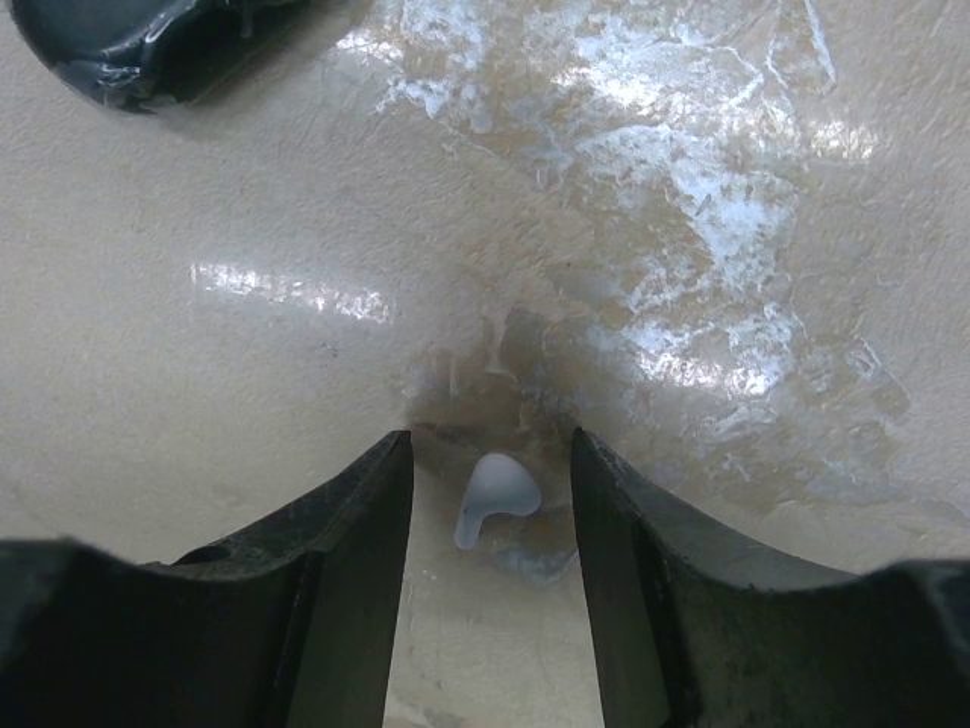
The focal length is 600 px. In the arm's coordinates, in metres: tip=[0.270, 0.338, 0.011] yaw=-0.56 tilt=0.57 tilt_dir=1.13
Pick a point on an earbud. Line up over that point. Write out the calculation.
Earbud: at (503, 486)
Going straight down, the gripper lands at: (492, 439)
Error right in the image ≈ 0.003 m
Error up in the image ≈ -0.012 m
Image right, in the arm's axes = (cos(yaw), sin(yaw)) = (cos(-0.56), sin(-0.56)) = (0.847, -0.531)
Image up, in the arm's axes = (-sin(yaw), cos(yaw)) = (0.531, 0.847)
Move = error right × image right + error up × image up = 0.003 × (0.847, -0.531) + (-0.012) × (0.531, 0.847) = (-0.004, -0.012) m
New position = tip + move = (0.270, 0.338) + (-0.004, -0.012) = (0.266, 0.326) m
Distance to move = √((-0.004)² + (-0.012)²) = 0.013 m
Lined up before the move (within 0.02 m)? 0.013 < 0.02, so yes
